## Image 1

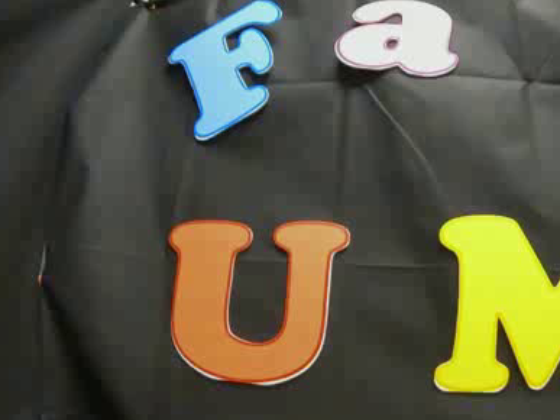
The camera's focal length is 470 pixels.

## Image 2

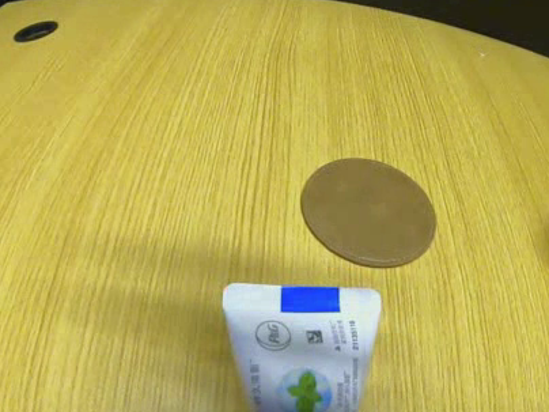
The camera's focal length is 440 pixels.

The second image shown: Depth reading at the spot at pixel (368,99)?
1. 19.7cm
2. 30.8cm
2. 30.8cm
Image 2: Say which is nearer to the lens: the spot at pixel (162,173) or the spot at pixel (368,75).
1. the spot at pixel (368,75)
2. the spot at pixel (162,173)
2. the spot at pixel (162,173)
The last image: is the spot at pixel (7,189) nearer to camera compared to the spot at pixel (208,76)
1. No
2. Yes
2. Yes
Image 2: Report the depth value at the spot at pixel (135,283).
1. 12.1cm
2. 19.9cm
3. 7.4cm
2. 19.9cm
